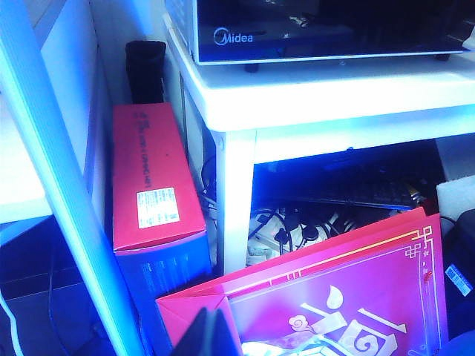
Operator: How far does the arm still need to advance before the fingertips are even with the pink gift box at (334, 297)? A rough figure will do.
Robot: 27 centimetres.
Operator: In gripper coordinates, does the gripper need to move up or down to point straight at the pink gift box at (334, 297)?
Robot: Down.
